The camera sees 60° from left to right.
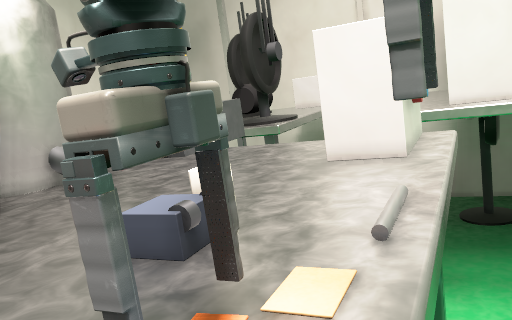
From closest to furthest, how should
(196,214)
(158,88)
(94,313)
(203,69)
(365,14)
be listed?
(158,88), (94,313), (196,214), (365,14), (203,69)

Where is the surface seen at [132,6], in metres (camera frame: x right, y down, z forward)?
(-0.082, -0.102, 0.293)

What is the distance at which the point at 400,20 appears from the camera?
33.4 cm

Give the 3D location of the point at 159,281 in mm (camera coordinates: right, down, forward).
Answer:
(-105, 132, 481)

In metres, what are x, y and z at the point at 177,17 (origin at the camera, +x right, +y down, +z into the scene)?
(-0.055, -0.100, 0.309)

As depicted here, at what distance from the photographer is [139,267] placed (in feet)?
1.741

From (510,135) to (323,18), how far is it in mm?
1670

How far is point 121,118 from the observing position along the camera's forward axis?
0.259 m

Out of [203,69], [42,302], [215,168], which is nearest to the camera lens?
[215,168]

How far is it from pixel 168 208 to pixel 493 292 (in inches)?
75.92

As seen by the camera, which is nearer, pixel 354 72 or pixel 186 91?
pixel 186 91

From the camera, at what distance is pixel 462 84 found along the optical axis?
191.8 cm

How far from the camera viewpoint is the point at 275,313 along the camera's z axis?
14.92 inches

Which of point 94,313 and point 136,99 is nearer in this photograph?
point 136,99

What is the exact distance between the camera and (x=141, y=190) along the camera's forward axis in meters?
1.004

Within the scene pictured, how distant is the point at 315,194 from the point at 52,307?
442mm

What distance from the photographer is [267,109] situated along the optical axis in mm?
2450

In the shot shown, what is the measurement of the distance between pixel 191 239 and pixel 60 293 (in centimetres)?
15.5

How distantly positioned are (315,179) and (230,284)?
452mm

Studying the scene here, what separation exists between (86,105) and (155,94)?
4.5cm

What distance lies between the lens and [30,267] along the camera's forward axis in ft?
1.922

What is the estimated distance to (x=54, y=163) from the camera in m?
1.202

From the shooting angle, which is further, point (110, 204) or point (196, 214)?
point (196, 214)
